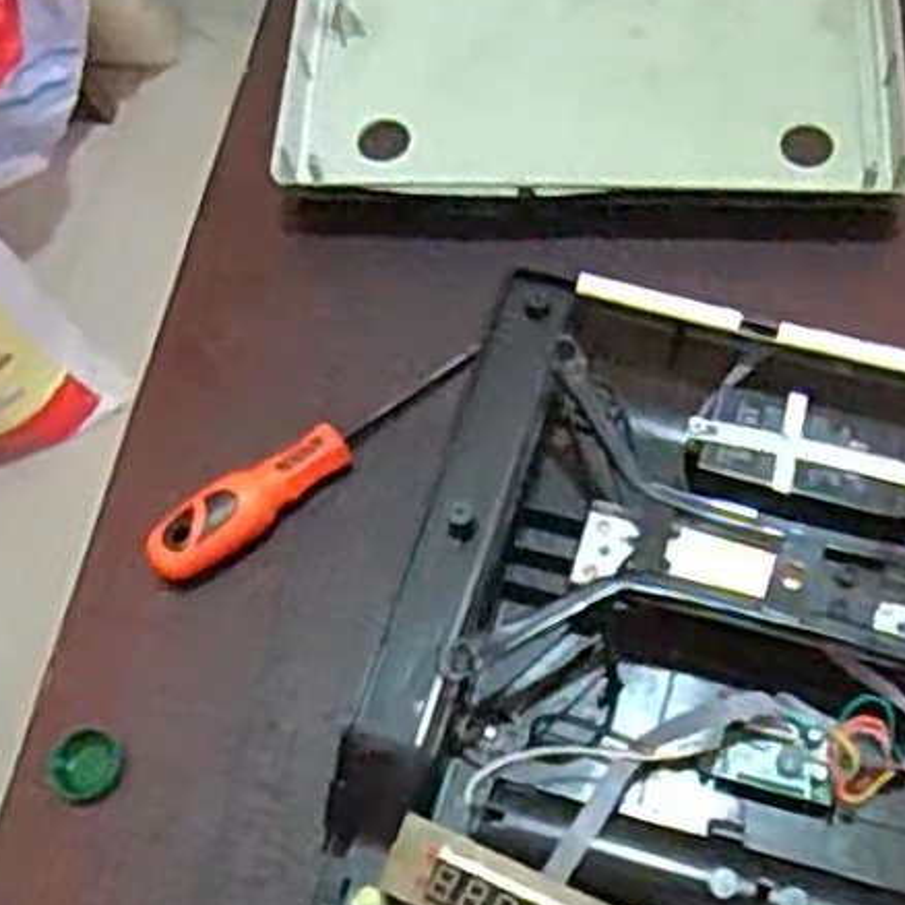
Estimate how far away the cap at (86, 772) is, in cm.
60.3
